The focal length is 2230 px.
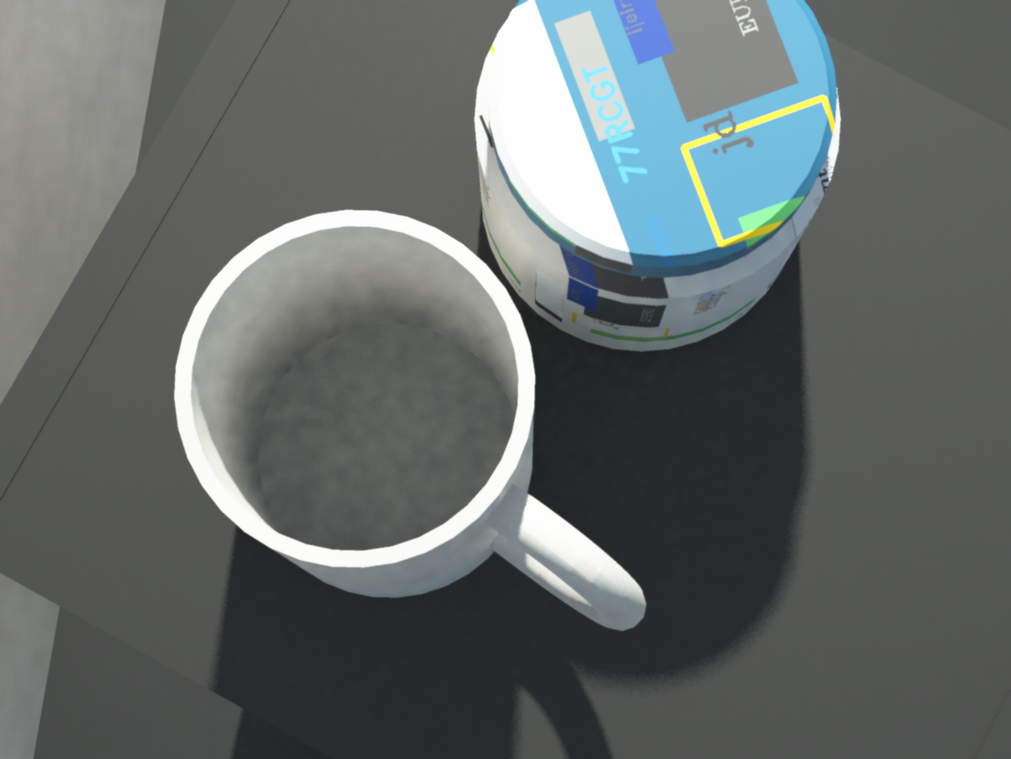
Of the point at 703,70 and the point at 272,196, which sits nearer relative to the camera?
the point at 703,70

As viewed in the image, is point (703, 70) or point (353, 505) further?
point (353, 505)

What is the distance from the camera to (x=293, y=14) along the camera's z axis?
0.556 meters

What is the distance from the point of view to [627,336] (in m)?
0.518

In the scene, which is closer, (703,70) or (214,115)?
(703,70)

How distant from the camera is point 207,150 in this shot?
551 millimetres

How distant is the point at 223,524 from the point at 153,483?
0.020m

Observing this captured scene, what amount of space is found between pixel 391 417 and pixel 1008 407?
0.149 metres

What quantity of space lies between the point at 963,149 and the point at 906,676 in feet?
0.426

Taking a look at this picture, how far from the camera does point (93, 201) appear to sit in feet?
3.820

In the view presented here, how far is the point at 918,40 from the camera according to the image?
1266 millimetres

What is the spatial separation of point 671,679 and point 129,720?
73.4cm

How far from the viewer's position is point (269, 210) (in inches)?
21.60

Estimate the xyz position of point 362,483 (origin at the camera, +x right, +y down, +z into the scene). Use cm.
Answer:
(-3.4, 2.5, 53.4)

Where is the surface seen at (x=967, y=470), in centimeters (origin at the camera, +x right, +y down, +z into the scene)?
(11.2, 2.2, 53.8)

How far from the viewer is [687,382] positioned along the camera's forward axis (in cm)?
54.2

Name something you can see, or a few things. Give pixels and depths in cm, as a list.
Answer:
- mug [378,415]: 53.7 cm

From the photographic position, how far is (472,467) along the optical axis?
1.755ft
